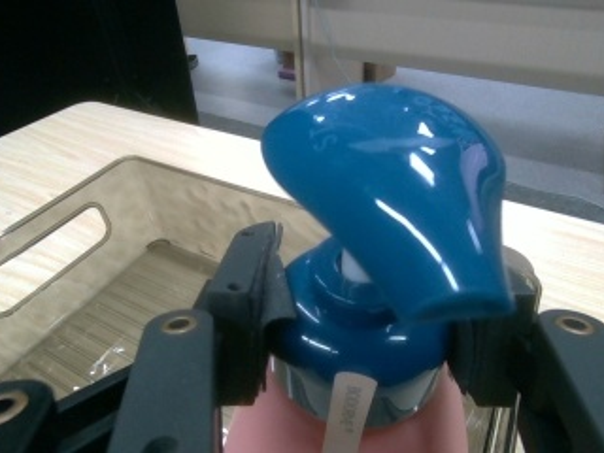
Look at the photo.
Q1. Does the camera see the spot at (x=250, y=136) from a shorter distance than the spot at (x=165, y=133)? (Y/N)
A1. N

Q2. How much distance separates the camera from the spot at (x=497, y=95)? Reply in plain English.
A2. The spot at (x=497, y=95) is at a depth of 191.8 cm.

Q3. Which would the camera see as farther away: the spot at (x=114, y=389) or the spot at (x=110, y=187)? Reply in plain English.
A3. Between the spot at (x=114, y=389) and the spot at (x=110, y=187), the greater distance from the camera belongs to the spot at (x=110, y=187).

Q4. the depth at the spot at (x=8, y=312)? Reply in plain English.
A4. Looking through the camera, the spot at (x=8, y=312) is about 23.6 cm away.

Q5. What's the z-distance of the spot at (x=259, y=65) from the camera? Reply in plain English.
A5. From the lens, the spot at (x=259, y=65) is about 237.3 cm away.

Q6. Between the spot at (x=165, y=133) and the spot at (x=259, y=65), how far is it? Reply in plain English.
A6. Straight-line distance, the spot at (x=259, y=65) to the spot at (x=165, y=133): 207.9 cm.

